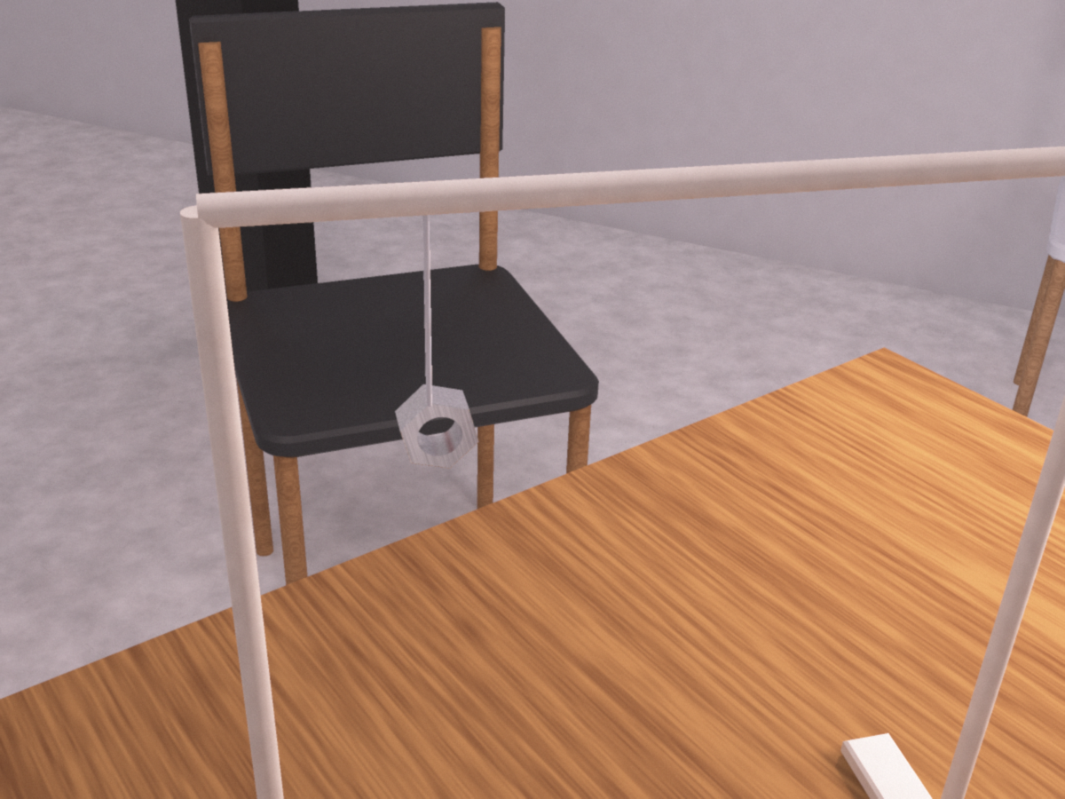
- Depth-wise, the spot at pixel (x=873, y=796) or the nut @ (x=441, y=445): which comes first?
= nut @ (x=441, y=445)
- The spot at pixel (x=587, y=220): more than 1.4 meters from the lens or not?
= Yes.
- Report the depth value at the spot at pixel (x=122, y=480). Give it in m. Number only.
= 2.05
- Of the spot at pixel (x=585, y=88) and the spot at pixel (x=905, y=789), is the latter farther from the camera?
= No.
